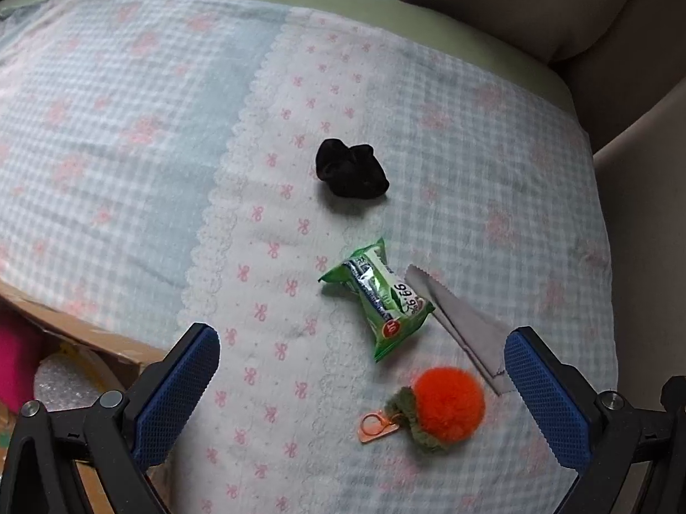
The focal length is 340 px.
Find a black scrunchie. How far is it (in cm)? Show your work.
Position in the image: (352, 168)
Edge pixels: (315, 163), (385, 176)
Apparent size = sqrt((385 - 315)^2 + (176 - 163)^2) = 71 px
Actual size: about 7.2 cm
Distance = focal length * actual size / apparent size = 340 * 7.2 / 71 = 34.5 cm
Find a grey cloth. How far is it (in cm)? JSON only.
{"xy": [469, 330], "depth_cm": 33.3}
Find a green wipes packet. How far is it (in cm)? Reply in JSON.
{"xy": [383, 305], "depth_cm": 27.3}
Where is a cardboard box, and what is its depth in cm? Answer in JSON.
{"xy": [87, 341], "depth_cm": 17.1}
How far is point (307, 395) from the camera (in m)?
0.284
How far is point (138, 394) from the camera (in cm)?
6.8
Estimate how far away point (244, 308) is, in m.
0.299
